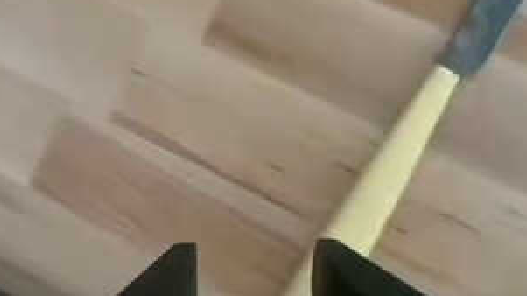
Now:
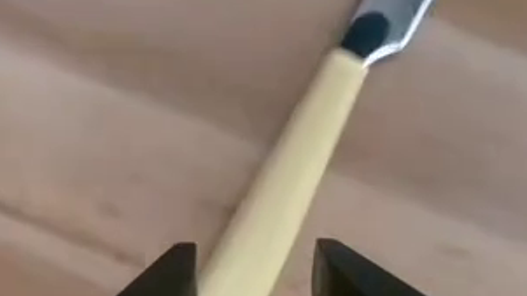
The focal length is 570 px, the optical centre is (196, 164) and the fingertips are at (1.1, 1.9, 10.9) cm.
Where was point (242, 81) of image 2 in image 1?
[373, 85]
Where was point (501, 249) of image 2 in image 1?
out of view
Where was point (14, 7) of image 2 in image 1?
[231, 30]
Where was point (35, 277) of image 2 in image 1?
[213, 214]
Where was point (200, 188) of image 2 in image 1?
[339, 155]
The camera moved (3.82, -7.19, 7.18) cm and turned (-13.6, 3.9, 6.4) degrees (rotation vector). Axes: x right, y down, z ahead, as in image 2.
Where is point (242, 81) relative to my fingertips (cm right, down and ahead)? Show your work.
Match in image 1: (373, 85)
Lens distortion: small
With the camera's turn undone = (373, 85) rotated by (13.6, -3.9, -6.4) degrees = (324, -76)
Shift in y = -76 - 81 = -157 px
Pixels from centre = -76 - 164 = -240 px
Depth = (focal length * move down - pixels from centre * move ahead) / shift = (570 * (-7.19) - (-240) * 7.18) / (-157) = (-4098.3 - (-1723.2)) / (-157) = -2375.1 / (-157) = 15.1 cm
Right of the camera = (x - centre x) * depth / focal length = (242 - 196) * 15.1 / 570 = 1.2 cm
Down from the camera = (y - centre y) * depth / focal length = (81 - 164) * 15.1 / 570 = -2.2 cm
Offset = (right, down, depth) - fingertips = (1.2, -2.2, 15.1) - (1.1, 1.9, 10.9) = (0.1, -4.1, 4.2) cm
Between the fingers? no
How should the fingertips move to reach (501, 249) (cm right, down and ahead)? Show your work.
Match in image 1: out of view, so can't triangulate
Depth ~ 15.5 cm
Right of the camera = (x - centre x) * depth / focal length = (501 - 196) * 15.5 / 570 = 8.3 cm
Down from the camera = (y - centre y) * depth / focal length = (249 - 164) * 15.5 / 570 = 2.3 cm
Offset = (right, down, depth) - fingertips = (8.3, 2.3, 15.5) - (1.1, 1.9, 10.9) = (7.2, 0.4, 4.6) cm
Between the fingers? no
